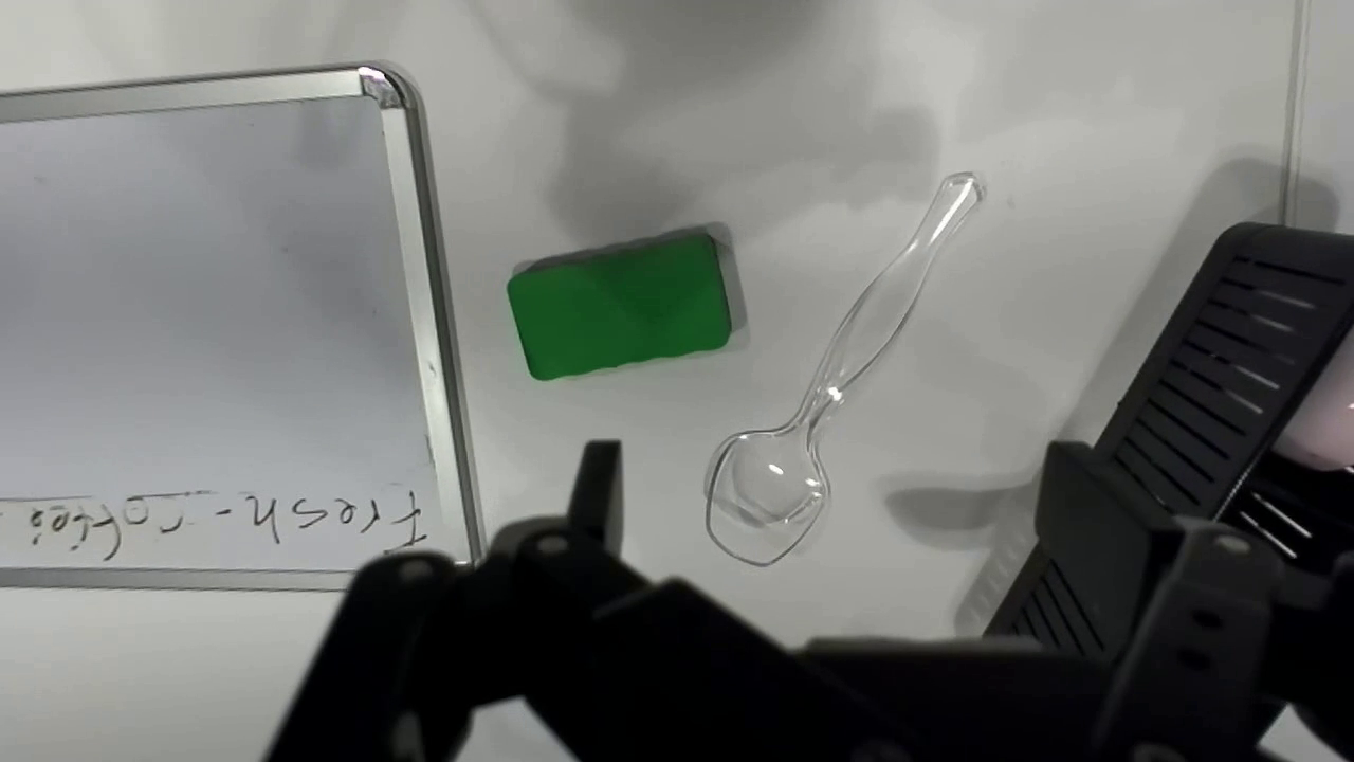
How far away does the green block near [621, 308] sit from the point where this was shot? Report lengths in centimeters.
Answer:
37.7
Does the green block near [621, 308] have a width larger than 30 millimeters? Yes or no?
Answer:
yes
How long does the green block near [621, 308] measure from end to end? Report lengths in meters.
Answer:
0.113
